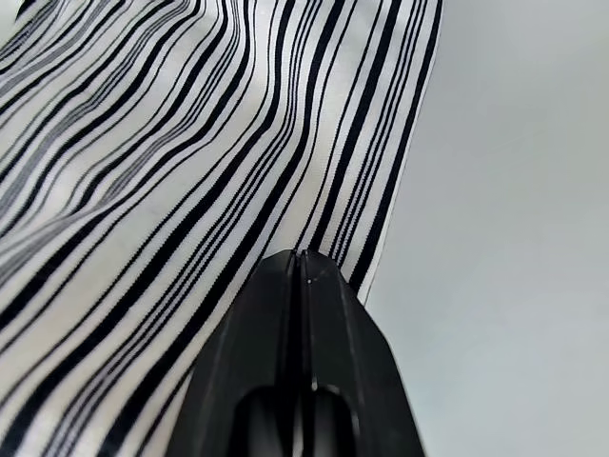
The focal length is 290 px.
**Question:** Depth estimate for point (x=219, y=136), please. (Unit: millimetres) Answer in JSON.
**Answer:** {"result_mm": 105}

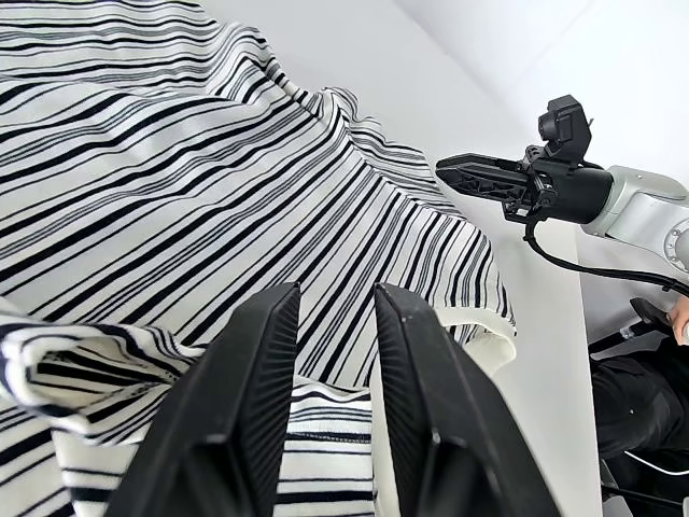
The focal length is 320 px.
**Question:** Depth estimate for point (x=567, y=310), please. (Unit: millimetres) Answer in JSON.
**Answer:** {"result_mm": 346}

